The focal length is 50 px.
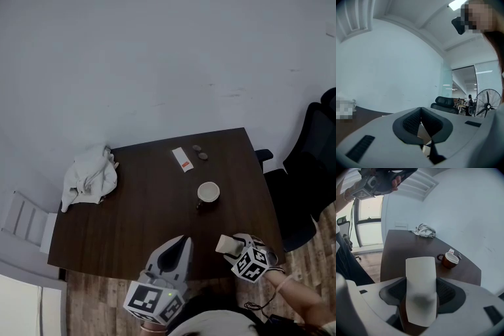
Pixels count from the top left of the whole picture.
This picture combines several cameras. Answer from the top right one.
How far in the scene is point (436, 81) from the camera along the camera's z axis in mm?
1437

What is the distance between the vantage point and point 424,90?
113.7cm

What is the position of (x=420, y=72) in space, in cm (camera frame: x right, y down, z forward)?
(0.3, -25.1, 110.9)

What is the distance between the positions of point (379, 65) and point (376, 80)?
26.3 centimetres

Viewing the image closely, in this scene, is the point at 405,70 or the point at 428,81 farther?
the point at 428,81

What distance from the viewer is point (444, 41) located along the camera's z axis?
6.787 feet

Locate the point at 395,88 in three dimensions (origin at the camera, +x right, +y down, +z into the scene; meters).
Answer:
(-0.417, 0.085, 0.773)

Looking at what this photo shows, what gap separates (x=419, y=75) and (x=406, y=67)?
328mm

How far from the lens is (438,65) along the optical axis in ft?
5.233

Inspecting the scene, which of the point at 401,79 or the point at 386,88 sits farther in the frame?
the point at 401,79

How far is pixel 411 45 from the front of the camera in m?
1.035

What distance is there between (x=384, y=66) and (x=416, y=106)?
96.7 centimetres

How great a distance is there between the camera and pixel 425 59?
1254mm

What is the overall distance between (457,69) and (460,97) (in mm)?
5205

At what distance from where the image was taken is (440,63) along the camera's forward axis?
1.684 metres

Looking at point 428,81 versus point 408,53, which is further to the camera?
point 428,81

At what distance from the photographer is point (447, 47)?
2214 mm

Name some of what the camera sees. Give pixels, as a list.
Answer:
- fan (487, 103)
